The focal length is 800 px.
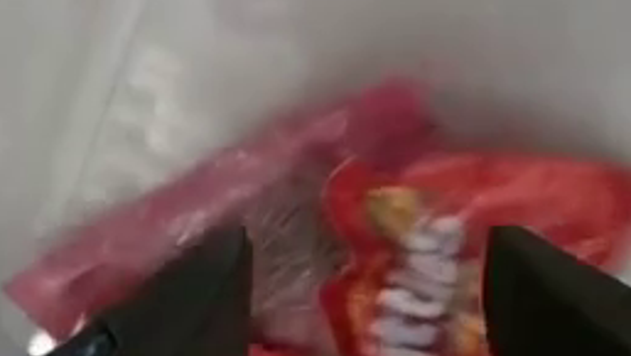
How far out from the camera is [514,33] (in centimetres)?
16.2

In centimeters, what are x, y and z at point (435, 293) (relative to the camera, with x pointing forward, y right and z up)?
(16.2, 2.4, -2.3)

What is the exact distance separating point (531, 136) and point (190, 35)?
3.00 inches

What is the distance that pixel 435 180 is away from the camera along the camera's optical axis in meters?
0.155

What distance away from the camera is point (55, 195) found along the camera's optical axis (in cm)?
19.2

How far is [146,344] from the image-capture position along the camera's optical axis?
0.232 ft

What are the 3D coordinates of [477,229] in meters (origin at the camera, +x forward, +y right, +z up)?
(0.158, 0.031, -0.010)

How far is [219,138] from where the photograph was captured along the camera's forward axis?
18.0 centimetres

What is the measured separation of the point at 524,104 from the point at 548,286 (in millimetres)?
89

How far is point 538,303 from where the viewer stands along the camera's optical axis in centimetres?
8.6

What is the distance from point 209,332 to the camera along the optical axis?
0.258ft

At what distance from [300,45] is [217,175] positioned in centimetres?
3.4

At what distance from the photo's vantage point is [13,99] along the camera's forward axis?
18.3cm

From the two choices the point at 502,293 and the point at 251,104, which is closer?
the point at 502,293

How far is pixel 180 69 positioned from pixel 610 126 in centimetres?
9.2

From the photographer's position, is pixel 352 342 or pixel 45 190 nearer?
pixel 352 342

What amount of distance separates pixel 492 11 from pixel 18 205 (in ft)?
0.399

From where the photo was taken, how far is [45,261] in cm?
19.1

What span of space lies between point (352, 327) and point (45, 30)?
0.308 feet

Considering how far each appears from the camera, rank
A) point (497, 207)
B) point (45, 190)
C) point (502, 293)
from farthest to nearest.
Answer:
point (45, 190)
point (497, 207)
point (502, 293)

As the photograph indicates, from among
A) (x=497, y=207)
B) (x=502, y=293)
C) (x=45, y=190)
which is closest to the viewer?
(x=502, y=293)

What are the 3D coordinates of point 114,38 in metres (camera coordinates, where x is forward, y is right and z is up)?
(0.173, -0.045, 0.031)
